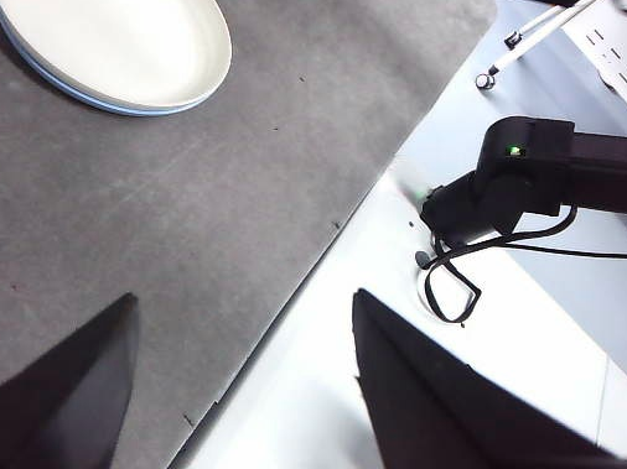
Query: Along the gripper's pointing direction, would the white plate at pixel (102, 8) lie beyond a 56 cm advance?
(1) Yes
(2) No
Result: (2) No
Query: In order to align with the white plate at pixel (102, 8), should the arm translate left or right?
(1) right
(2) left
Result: (2) left
